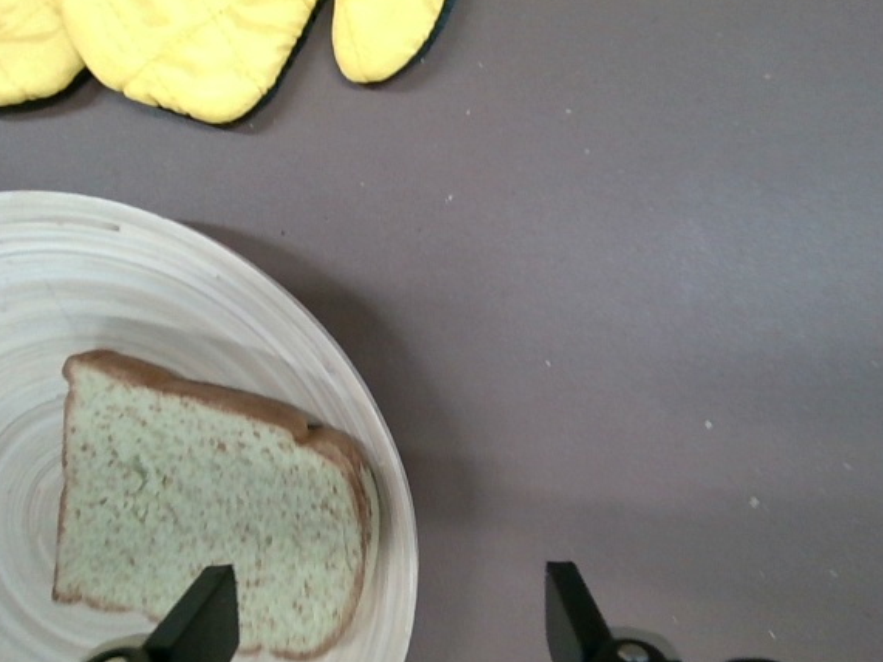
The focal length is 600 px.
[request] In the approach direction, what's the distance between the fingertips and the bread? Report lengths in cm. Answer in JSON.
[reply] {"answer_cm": 8.1}
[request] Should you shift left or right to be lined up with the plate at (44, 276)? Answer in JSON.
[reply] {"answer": "left"}
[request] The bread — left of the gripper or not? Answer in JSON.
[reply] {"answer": true}
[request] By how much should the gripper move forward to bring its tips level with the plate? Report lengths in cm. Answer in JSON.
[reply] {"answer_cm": 9.4}
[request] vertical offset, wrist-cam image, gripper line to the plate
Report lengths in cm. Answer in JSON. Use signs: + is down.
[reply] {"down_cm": -8.6}
